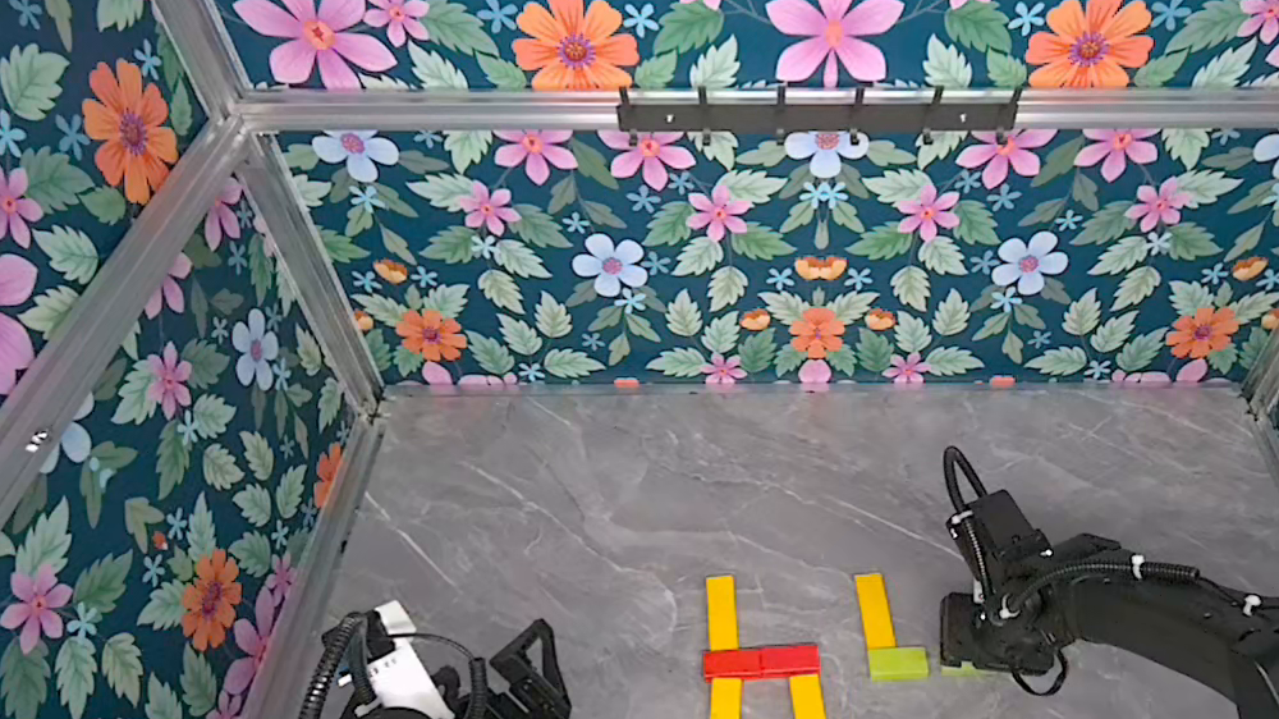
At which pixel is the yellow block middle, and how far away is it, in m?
(879, 621), 1.001 m
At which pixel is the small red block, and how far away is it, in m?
(779, 659), 0.979 m
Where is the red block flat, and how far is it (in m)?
(718, 664), 0.970 m
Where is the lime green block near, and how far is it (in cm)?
(885, 665), 97.0 cm
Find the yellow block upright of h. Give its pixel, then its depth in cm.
(720, 594), 102.3 cm
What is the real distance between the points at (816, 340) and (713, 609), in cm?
39.4
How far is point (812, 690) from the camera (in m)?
0.948
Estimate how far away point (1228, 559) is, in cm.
106.9
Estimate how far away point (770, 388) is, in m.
1.258
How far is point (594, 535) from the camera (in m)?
1.087
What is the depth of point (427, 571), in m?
1.059
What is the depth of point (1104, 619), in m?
0.657
